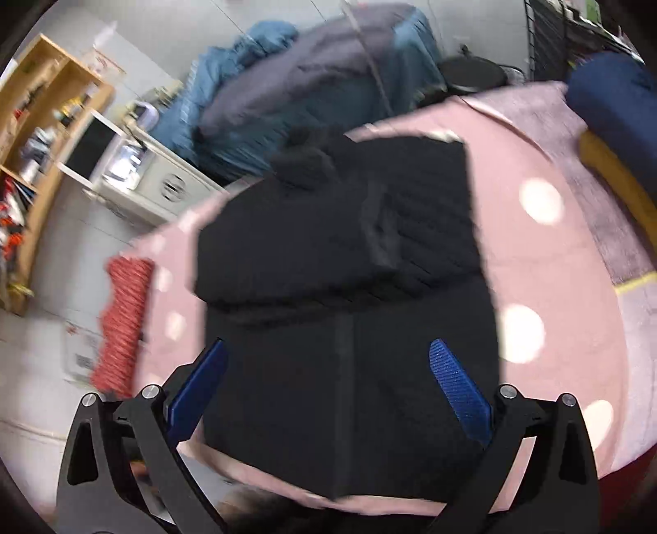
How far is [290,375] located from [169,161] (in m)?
1.285

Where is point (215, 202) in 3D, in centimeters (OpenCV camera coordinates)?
(-31.8, -18.7, 65.5)

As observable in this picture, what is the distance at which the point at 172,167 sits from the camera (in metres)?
1.088

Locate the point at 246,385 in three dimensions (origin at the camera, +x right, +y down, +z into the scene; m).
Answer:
(-0.134, 0.194, 0.376)

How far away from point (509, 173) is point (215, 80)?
1.677m

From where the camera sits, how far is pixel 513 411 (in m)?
0.054

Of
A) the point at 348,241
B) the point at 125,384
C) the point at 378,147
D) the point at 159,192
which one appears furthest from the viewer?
the point at 159,192

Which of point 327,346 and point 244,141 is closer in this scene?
point 327,346

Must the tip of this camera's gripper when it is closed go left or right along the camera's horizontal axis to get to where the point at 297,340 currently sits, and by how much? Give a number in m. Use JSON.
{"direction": "left", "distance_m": 0.046}

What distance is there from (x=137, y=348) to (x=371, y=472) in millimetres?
745

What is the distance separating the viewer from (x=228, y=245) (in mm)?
409

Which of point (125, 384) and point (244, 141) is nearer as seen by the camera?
point (125, 384)

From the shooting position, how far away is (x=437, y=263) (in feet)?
0.958

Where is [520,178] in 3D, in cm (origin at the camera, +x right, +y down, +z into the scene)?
(29.4, -13.6, 28.5)

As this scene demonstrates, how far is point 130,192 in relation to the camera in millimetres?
914

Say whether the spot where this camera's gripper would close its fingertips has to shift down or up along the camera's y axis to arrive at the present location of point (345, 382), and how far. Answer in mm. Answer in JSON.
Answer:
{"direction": "down", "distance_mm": 112}

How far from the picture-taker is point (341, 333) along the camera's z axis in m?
0.335

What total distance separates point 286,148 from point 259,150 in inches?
37.98

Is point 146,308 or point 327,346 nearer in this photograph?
point 327,346

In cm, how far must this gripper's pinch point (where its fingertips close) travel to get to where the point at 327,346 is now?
21.8

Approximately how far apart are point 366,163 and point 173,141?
1.411m

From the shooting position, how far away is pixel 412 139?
0.378 m

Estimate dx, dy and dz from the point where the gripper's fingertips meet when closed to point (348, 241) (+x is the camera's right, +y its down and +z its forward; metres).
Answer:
(0.024, -0.069, 0.174)

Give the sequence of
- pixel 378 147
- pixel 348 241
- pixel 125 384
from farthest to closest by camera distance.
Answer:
pixel 125 384 > pixel 378 147 > pixel 348 241

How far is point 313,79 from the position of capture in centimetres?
66.0

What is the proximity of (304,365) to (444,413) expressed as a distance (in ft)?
0.655

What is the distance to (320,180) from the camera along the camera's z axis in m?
0.402
